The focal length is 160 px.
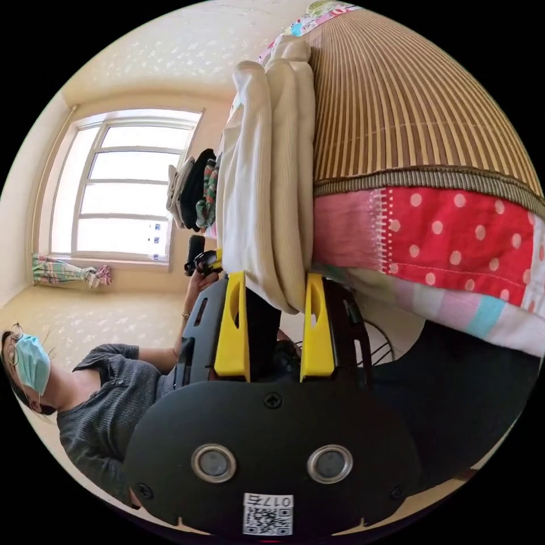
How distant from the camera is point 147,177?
120.8cm

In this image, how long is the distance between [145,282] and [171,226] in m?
0.67

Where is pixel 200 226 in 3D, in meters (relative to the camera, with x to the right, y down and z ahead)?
(-0.349, -0.256, 0.721)

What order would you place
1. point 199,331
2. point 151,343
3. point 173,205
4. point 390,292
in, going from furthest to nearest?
point 151,343 → point 173,205 → point 390,292 → point 199,331

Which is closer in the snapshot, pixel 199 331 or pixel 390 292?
pixel 199 331

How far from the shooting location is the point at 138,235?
1.32m

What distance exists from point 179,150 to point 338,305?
209.3cm

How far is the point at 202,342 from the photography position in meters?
0.07

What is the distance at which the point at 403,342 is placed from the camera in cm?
45.2

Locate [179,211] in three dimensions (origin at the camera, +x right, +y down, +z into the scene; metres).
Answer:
(-0.390, -0.283, 0.581)

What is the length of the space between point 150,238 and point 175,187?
4.011ft

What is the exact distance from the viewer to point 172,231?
1.42 meters

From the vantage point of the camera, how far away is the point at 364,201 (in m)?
0.09

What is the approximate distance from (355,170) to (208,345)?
144 millimetres

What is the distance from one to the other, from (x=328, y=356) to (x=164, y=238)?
6.117 ft

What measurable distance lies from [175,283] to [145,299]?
38.4 cm

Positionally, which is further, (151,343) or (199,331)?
(151,343)

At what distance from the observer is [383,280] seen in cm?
10.2

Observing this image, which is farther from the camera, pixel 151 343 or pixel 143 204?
pixel 143 204

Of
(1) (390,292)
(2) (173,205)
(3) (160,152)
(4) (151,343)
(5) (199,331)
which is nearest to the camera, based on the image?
(5) (199,331)

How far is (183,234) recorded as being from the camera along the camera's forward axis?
147.5 cm

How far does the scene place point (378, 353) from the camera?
531 millimetres

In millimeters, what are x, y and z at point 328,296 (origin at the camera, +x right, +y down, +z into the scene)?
(35, 11, 91)
